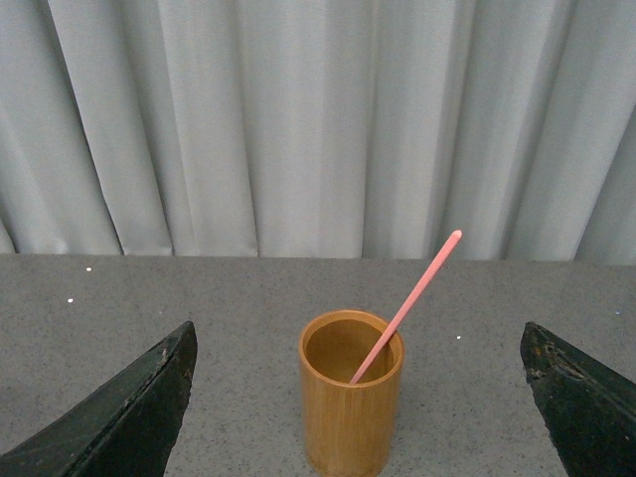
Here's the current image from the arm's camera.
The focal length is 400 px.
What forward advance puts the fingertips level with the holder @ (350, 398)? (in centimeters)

11 centimeters

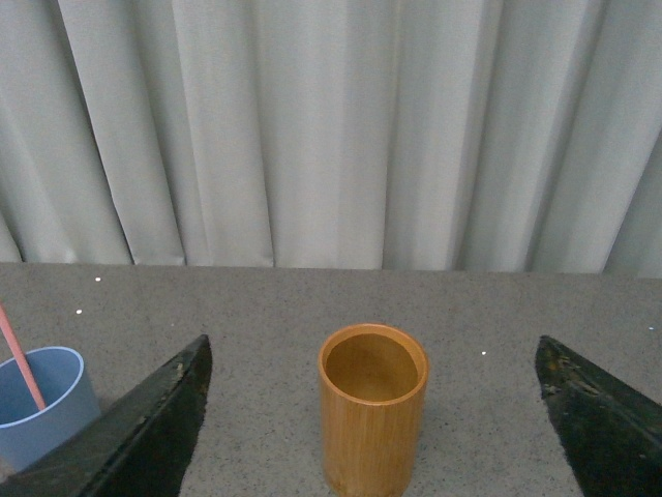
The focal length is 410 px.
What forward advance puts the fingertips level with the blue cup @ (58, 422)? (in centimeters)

13 centimeters

